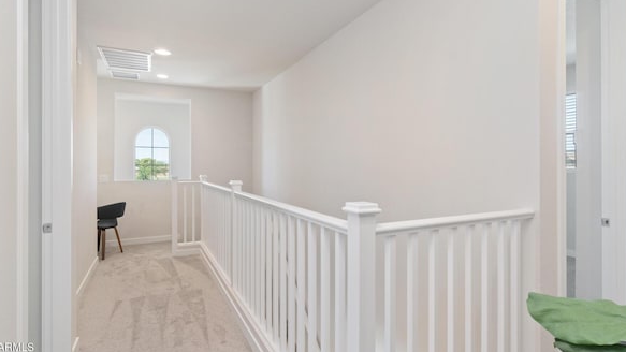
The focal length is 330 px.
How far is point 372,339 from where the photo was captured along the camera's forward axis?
114 centimetres

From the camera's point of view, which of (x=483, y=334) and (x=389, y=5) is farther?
(x=389, y=5)

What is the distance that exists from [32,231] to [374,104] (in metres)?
2.20

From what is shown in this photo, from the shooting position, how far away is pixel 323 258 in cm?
134

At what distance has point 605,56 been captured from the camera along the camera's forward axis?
188 centimetres

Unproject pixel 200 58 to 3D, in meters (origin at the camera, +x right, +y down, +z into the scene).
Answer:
(-1.28, -1.34, 3.71)

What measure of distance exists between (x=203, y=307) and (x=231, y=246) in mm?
525

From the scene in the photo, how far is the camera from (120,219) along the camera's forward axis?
4.79 metres

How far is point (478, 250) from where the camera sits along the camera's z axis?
1.65 metres

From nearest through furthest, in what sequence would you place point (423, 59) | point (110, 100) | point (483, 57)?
point (483, 57), point (423, 59), point (110, 100)

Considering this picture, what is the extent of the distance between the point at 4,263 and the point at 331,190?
239 cm

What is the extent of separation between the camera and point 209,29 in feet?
9.59

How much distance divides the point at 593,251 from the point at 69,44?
10.8ft

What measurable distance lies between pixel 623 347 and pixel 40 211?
2.16m

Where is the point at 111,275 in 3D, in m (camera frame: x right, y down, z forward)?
(-2.09, 1.03, 3.41)

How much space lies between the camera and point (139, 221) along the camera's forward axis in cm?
487

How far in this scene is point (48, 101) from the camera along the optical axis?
5.38 feet

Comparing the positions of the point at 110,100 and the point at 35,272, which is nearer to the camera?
the point at 35,272

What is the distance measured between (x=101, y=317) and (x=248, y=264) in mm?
1218

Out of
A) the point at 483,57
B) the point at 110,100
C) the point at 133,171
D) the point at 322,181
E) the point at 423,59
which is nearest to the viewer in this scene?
the point at 483,57

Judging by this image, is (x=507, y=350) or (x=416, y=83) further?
(x=416, y=83)

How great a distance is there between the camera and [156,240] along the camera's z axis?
195 inches

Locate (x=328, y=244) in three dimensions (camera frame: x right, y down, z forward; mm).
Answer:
(61, 275, 1331)
